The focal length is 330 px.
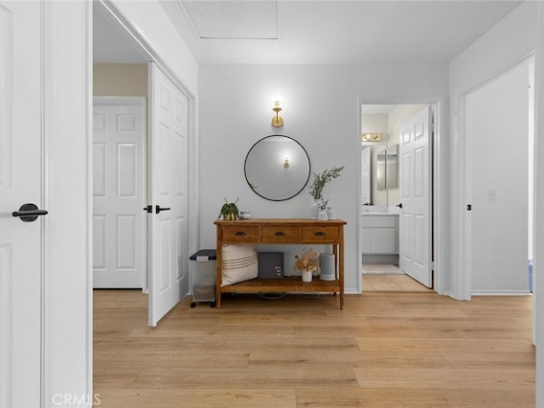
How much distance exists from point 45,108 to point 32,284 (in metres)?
0.67

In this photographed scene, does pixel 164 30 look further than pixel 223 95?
No

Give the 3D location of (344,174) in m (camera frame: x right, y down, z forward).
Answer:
(0.78, -0.31, 3.50)

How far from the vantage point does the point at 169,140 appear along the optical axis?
2.90 metres

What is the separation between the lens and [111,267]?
3699 millimetres

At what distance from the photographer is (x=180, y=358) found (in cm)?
206

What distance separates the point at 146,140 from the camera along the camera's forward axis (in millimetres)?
3656

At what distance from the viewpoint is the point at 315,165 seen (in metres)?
3.53

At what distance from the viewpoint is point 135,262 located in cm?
369

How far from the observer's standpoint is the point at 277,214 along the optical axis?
354 cm

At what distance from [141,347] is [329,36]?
2.89 m

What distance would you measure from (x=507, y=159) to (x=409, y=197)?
1.13 meters

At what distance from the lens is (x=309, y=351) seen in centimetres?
213

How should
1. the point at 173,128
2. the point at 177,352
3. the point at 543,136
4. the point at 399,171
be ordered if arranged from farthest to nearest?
the point at 399,171, the point at 173,128, the point at 177,352, the point at 543,136

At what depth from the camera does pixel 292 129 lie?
3544 mm

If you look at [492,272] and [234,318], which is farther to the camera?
[492,272]

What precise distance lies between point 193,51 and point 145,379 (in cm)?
283

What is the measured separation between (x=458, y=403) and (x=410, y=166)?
3078 mm

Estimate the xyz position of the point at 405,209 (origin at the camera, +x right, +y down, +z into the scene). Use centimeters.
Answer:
(177, 7, 430)

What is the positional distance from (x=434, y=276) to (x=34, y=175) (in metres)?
3.65

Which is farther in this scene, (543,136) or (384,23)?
(384,23)

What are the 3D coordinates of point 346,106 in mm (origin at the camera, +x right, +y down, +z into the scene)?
(799, -1044, 3509)

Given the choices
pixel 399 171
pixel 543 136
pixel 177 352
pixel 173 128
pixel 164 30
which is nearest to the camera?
pixel 543 136
